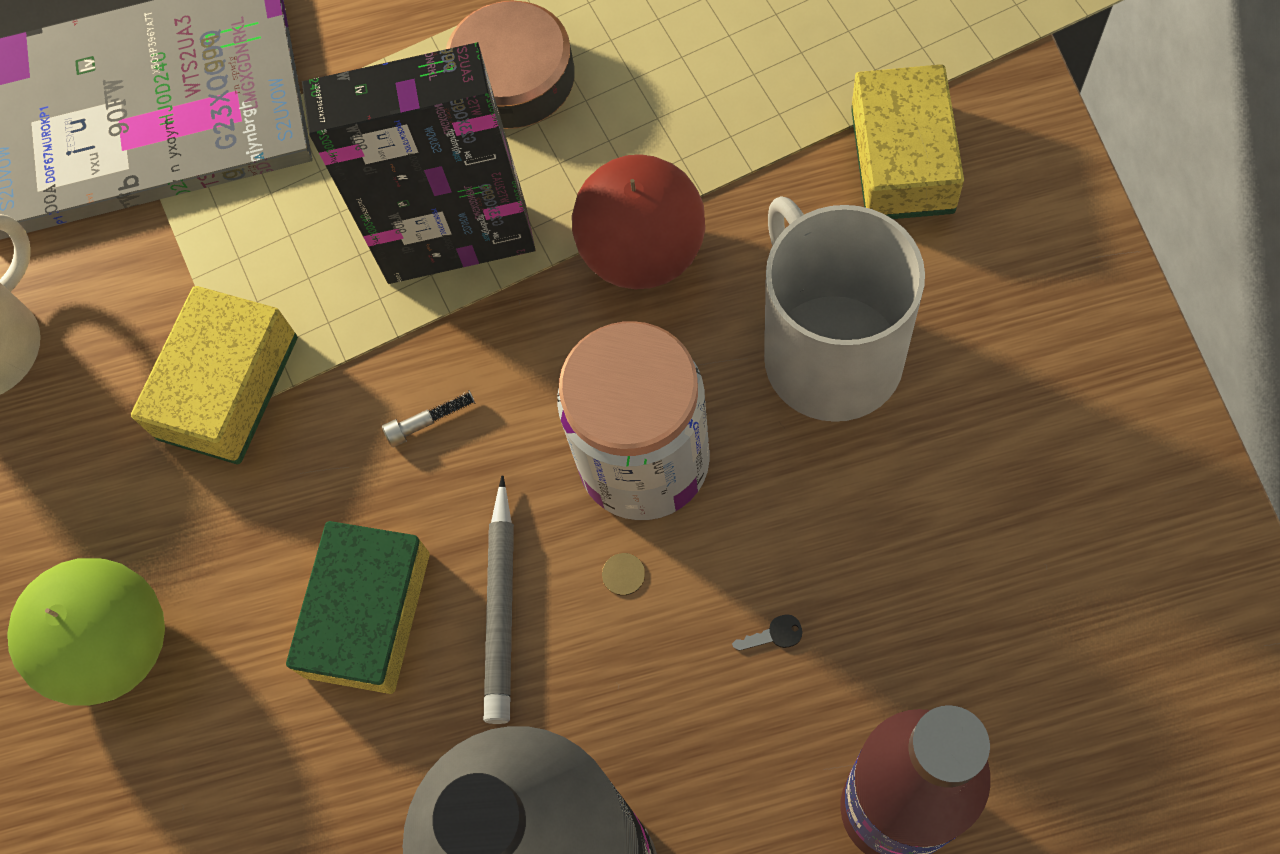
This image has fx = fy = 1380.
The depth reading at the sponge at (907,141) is 34.1 inches.
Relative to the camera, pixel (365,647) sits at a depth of 30.8 inches.
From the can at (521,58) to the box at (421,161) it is 6.7 inches.
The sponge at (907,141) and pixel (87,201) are 21.4 inches apart.
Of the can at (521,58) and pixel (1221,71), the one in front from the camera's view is the can at (521,58).
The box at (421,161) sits 30.9 inches from the camera.
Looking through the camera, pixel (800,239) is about 31.2 inches away.
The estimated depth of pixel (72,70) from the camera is 38.1 inches.
